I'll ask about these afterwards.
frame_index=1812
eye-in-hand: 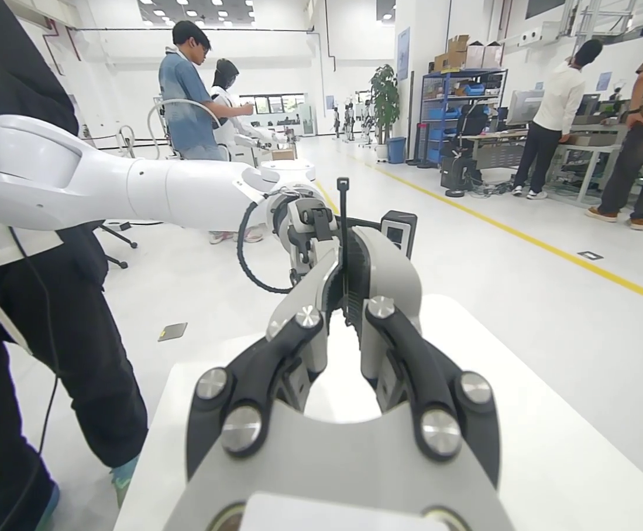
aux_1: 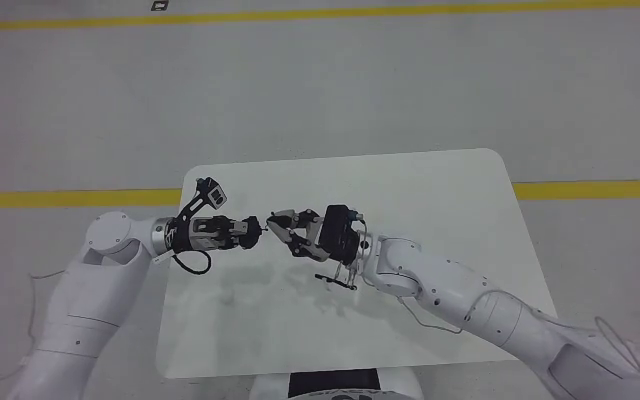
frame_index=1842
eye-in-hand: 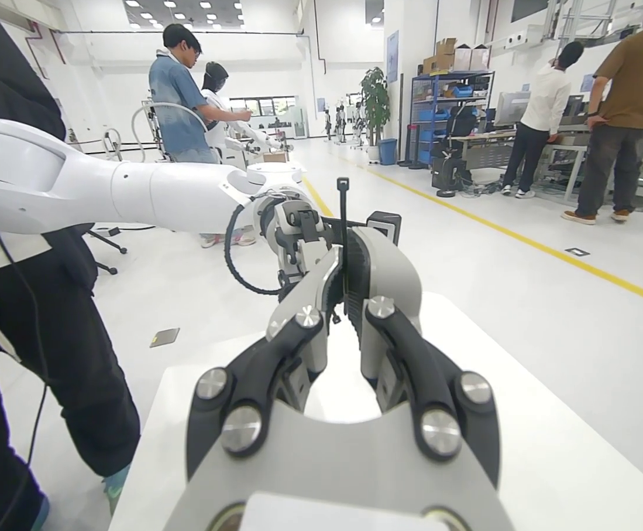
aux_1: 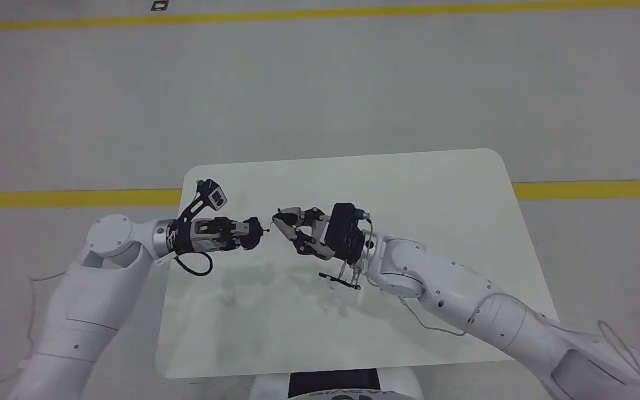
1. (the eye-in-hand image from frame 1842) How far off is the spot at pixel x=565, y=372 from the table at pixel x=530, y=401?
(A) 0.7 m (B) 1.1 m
B
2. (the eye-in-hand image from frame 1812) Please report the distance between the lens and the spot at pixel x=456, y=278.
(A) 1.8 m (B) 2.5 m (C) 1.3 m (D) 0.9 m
A
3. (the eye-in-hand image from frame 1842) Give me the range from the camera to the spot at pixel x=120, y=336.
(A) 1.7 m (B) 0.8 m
A
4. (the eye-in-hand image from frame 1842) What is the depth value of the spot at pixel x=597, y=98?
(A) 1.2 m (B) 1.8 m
B
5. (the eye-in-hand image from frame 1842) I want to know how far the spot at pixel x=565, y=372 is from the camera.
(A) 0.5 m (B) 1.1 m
B
